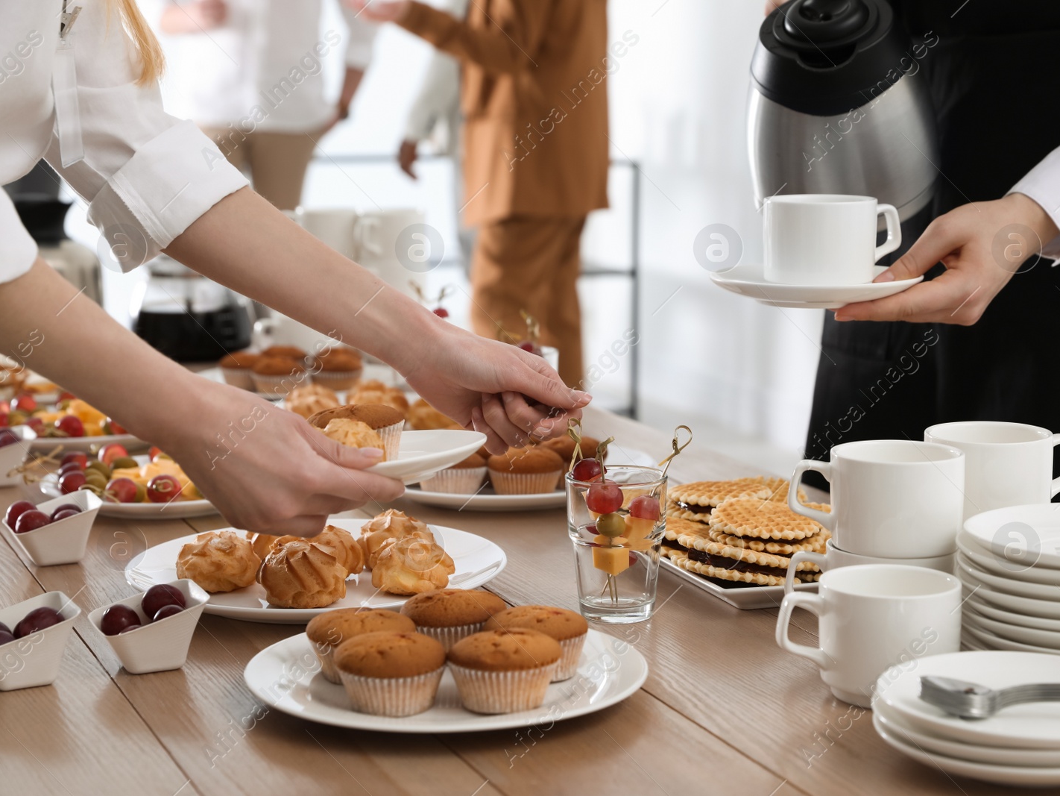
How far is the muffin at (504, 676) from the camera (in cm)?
79.8
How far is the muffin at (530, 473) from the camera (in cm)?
141.7
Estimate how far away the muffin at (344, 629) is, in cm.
84.5
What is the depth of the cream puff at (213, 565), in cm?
106.4
